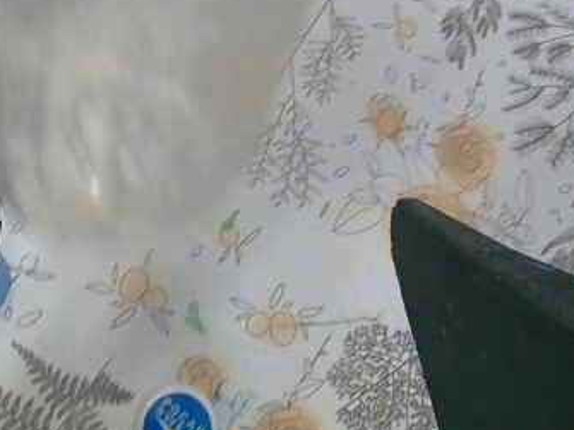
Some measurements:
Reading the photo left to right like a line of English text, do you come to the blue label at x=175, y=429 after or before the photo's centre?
before
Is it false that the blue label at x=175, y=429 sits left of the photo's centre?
no
